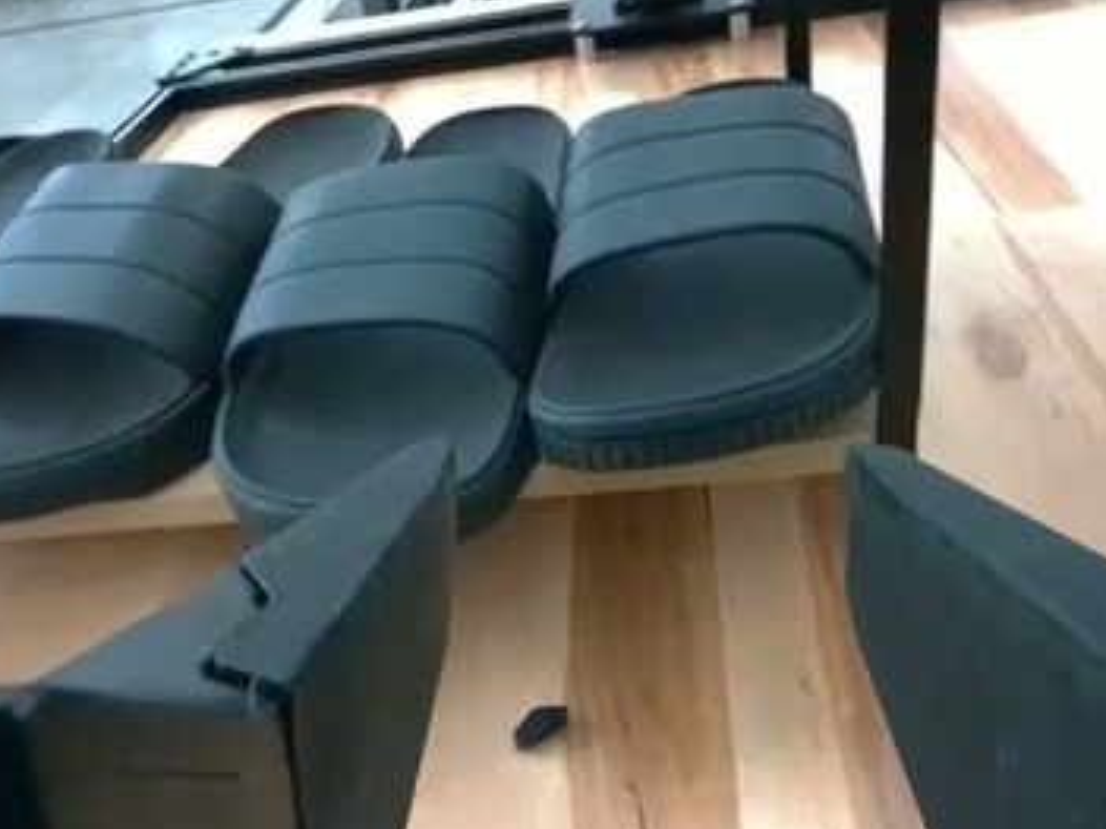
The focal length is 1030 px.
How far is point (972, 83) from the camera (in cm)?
58.2
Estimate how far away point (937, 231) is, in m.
0.45
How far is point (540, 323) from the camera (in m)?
0.29
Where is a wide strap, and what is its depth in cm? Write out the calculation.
Position in the image: (417, 237)
Edge pixels: (258, 270), (542, 267)
Apparent span = √((542 − 258)² + (270 − 267)²) = 284 px
Actual span ≈ 8.7 cm
Depth = focal length × actual span / apparent span = 1030 × 8.7 / 284 = 31.6 cm
